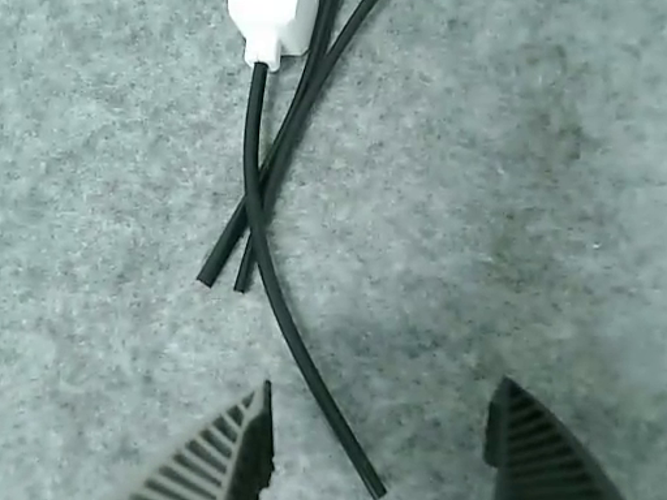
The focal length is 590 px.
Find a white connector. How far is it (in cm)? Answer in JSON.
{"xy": [275, 16], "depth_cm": 16.0}
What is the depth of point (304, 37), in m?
0.175
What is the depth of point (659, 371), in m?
0.156
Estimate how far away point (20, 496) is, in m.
0.163
